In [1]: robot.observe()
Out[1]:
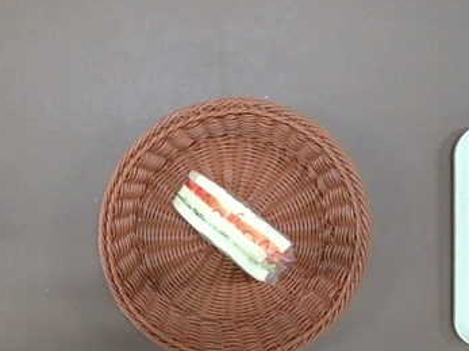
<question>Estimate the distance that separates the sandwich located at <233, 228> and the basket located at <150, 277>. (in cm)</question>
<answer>14.0</answer>
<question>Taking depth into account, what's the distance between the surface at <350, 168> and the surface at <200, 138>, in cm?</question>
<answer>16.5</answer>
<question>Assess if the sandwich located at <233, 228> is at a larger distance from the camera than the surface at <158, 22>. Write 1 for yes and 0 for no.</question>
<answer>0</answer>
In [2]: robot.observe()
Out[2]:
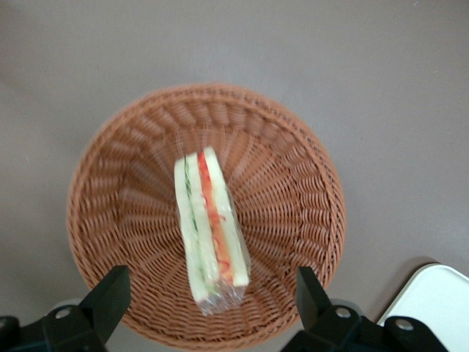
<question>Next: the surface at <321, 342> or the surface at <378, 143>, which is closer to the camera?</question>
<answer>surface at <321, 342></answer>
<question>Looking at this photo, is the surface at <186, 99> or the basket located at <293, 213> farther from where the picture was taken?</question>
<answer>basket located at <293, 213></answer>
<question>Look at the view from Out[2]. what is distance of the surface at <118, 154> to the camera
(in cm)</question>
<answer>30.6</answer>
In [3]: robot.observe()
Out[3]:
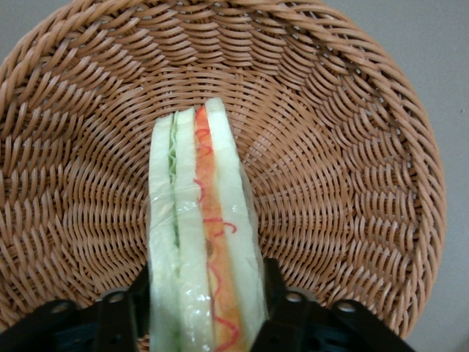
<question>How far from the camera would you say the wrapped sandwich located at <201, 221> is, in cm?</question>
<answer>13.0</answer>
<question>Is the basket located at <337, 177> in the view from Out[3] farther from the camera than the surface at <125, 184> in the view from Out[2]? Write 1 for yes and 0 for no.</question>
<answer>0</answer>
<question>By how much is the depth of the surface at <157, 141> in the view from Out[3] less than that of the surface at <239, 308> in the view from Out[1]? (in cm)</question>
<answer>44.5</answer>
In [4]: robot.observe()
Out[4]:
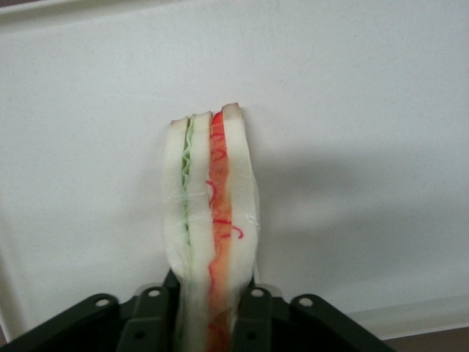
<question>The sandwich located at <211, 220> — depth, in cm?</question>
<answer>13.1</answer>
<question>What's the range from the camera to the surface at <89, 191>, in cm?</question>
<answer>20.1</answer>
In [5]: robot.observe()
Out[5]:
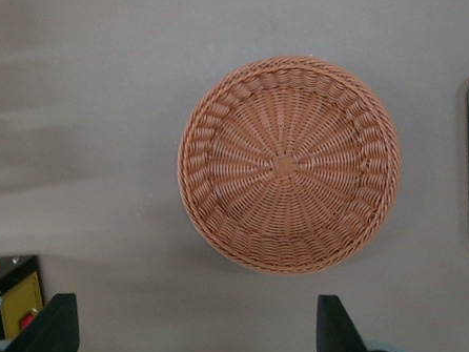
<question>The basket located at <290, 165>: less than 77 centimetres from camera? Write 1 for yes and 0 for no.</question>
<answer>1</answer>
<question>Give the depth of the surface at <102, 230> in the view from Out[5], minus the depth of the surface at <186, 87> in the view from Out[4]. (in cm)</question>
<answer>43.6</answer>
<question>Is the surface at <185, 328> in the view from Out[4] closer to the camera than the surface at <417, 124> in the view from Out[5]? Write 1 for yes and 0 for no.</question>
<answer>1</answer>
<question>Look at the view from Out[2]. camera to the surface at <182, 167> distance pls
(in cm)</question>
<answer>29.3</answer>
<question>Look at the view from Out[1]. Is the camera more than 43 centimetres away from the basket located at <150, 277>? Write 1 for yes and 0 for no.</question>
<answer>1</answer>
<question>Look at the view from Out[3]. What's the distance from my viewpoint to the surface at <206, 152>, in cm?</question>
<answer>14.8</answer>
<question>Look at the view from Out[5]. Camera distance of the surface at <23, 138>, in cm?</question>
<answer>60.8</answer>
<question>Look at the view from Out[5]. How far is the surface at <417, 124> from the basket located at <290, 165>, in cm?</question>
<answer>18.9</answer>
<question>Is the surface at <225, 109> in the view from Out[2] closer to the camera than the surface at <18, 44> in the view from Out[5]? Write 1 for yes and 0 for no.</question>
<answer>1</answer>
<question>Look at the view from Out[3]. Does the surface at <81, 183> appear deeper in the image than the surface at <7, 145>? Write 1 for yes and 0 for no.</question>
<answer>1</answer>
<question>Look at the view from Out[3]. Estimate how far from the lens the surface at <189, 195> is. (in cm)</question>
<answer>13.7</answer>
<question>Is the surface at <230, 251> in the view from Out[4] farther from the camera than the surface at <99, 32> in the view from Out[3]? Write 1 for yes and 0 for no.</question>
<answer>0</answer>
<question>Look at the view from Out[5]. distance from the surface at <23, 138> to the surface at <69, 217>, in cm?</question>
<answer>13.6</answer>
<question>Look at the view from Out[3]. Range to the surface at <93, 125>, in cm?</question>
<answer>19.9</answer>
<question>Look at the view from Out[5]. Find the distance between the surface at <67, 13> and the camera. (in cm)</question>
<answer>57.5</answer>
